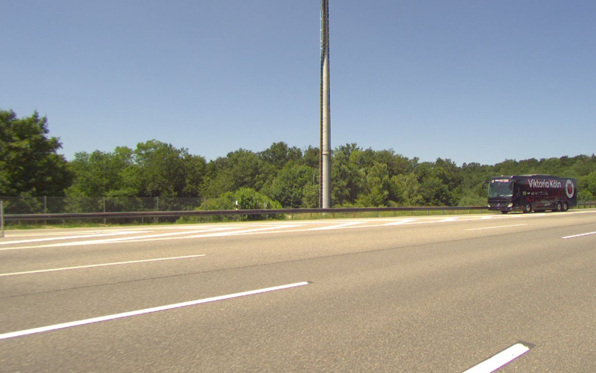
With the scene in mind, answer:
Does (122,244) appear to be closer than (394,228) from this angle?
Yes

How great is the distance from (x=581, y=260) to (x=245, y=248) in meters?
8.10

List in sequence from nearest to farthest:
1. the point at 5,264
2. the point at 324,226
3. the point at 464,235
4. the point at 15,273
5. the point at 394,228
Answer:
the point at 15,273, the point at 5,264, the point at 464,235, the point at 394,228, the point at 324,226

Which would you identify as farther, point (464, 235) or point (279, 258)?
point (464, 235)

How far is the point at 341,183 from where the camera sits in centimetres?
6609

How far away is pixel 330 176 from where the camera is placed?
6691cm

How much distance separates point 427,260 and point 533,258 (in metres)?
2.62

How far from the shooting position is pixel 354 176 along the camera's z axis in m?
72.7

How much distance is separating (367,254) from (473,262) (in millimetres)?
2380

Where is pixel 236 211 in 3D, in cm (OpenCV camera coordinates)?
(-400, 159, 2671)

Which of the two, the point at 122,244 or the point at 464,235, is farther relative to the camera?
the point at 464,235

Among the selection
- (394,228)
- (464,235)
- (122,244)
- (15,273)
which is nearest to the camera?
(15,273)

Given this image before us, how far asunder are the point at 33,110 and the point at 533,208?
1595 inches

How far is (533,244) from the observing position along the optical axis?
38.3ft

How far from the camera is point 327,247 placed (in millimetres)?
10961

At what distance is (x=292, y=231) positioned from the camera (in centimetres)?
1534

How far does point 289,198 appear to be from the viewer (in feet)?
213

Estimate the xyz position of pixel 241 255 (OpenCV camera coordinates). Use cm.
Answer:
(-133, 156, 953)

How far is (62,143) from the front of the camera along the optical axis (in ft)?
84.9

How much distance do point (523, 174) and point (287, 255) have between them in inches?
1479

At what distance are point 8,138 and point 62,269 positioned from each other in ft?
69.5

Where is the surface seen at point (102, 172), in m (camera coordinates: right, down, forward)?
(-34.80, -2.42, 73.68)

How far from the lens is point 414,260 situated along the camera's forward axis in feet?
29.1
